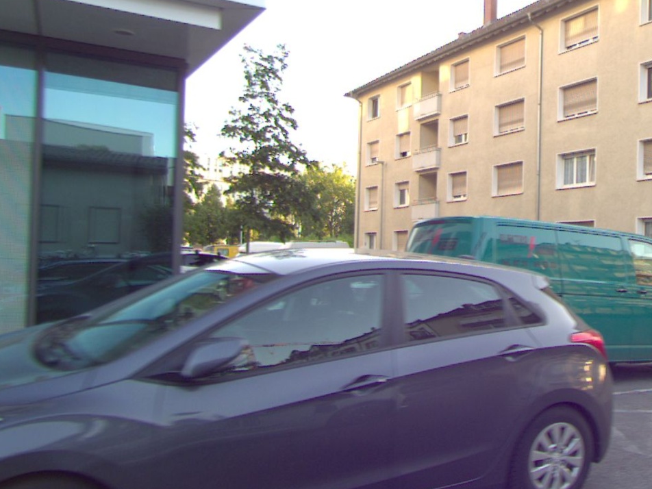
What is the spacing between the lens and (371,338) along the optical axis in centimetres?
352

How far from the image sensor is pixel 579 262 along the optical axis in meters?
7.84

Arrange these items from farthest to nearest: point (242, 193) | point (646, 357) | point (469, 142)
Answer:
1. point (469, 142)
2. point (242, 193)
3. point (646, 357)

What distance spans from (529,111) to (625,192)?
681 cm

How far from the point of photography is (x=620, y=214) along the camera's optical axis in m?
23.6

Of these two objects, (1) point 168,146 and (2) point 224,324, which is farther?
(1) point 168,146

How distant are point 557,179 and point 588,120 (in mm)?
2861

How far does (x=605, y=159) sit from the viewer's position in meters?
24.4

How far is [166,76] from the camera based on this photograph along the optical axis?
7919 mm

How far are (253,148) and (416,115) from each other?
15.8 meters

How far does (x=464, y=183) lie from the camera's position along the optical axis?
3302 cm

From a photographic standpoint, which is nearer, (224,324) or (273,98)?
(224,324)

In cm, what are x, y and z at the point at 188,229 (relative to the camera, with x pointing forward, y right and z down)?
(3344, -619, -69)

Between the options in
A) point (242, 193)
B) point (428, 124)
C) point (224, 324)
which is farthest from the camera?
point (428, 124)

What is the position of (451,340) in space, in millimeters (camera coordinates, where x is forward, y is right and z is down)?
(3663, 692, 512)

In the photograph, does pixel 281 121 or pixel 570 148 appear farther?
pixel 570 148

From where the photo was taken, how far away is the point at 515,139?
29508 millimetres

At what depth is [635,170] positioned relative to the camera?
23178 mm

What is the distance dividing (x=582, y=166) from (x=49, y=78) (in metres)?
22.8

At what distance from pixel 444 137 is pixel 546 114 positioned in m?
7.84

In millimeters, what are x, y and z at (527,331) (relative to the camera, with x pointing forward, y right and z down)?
(3789, 1166, 487)

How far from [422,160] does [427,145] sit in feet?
5.82

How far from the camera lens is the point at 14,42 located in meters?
7.05
